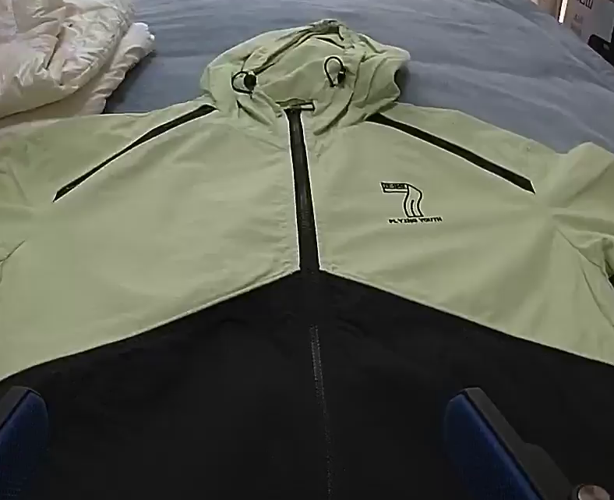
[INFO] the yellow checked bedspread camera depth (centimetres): Can't see any yellow checked bedspread
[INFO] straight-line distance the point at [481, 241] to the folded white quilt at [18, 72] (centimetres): 48.6
